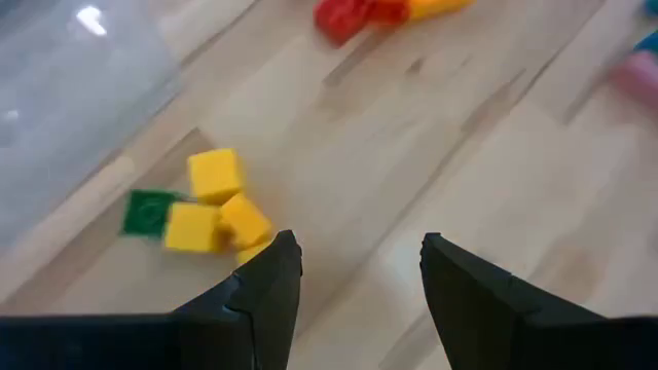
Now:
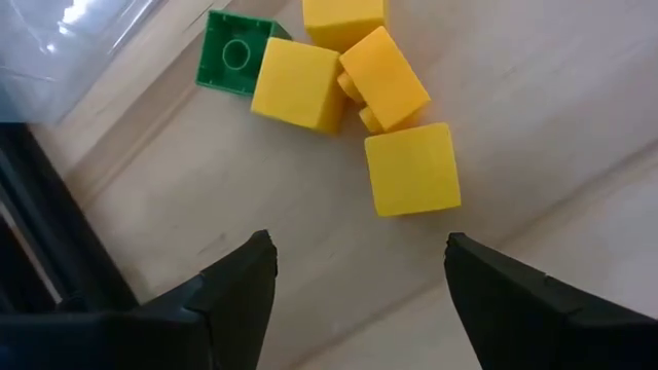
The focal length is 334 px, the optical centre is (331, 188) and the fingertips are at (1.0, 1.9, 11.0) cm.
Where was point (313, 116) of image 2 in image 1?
[204, 246]
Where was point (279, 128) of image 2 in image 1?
[176, 257]
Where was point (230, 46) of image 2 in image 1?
[145, 208]
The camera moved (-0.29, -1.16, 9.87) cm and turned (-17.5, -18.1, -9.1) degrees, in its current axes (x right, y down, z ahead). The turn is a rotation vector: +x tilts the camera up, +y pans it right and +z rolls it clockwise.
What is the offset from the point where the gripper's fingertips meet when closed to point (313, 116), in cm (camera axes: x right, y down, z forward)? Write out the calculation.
Same point in image 1: (204, 246)
Lens distortion: small
Corrected for the turn = (204, 246) rotated by (17.5, 18.1, 9.1) degrees = (316, 131)
Shift in y = 131 − 116 = 15 px
Pixels from centre = 131 − 188 = -57 px
Depth = (focal length × move down − pixels from centre × move ahead) ÷ shift = (334 × (-1.16) − (-57) × 9.87) ÷ 15 = (-387.44 − (-562.59)) ÷ 15 = 175.15 ÷ 15 = 11.7 cm
Right of the camera = (x − centre x) × depth ÷ focal length = (313 − 331) × 11.7 ÷ 334 = -0.6 cm
Down from the camera = (y − centre y) × depth ÷ focal length = (116 − 188) × 11.7 ÷ 334 = -2.5 cm
Offset = (right, down, depth) − fingertips = (-0.6, -2.5, 11.7) − (1.0, 1.9, 11.0) = (-1.6, -4.4, 0.7) cm
Would closing now pinch that exact spot? no
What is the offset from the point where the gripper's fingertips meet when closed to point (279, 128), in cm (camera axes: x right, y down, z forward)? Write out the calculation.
Same point in image 1: (176, 257)
Lens distortion: small, but the shift is too small to rely on once the turn is undone
Estimated depth ≈ 16.1 cm
Right of the camera = (x − centre x) × depth ÷ focal length = (279 − 331) × 16.1 ÷ 334 = -2.5 cm
Down from the camera = (y − centre y) × depth ÷ focal length = (128 − 188) × 16.1 ÷ 334 = -2.9 cm
Offset = (right, down, depth) − fingertips = (-2.5, -2.9, 16.1) − (1.0, 1.9, 11.0) = (-3.5, -4.8, 5.1) cm
Would closing now pinch that exact spot? no
